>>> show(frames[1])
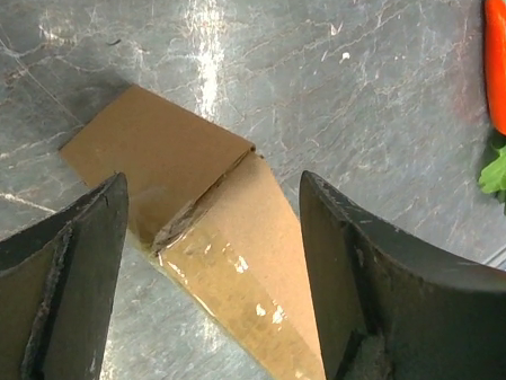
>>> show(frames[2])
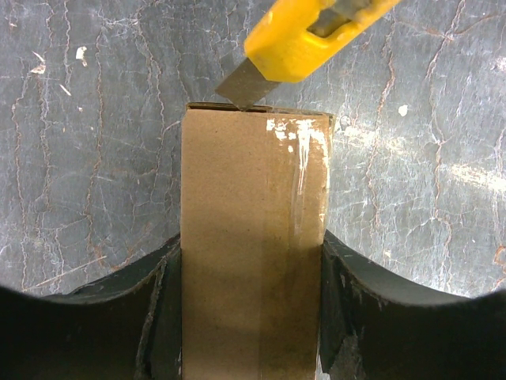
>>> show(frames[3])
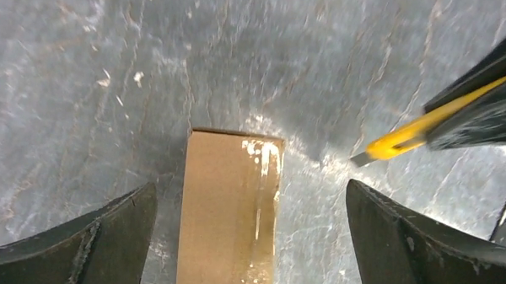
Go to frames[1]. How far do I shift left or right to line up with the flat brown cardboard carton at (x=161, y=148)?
Probably 20 millimeters left.
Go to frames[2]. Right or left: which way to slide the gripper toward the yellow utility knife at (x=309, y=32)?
Right, that's it.
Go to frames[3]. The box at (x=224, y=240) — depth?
Its depth is about 171 millimeters.
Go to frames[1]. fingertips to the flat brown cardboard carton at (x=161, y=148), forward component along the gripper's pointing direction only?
23 millimeters ahead.
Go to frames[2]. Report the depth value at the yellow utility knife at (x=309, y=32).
Maybe 69 millimeters.
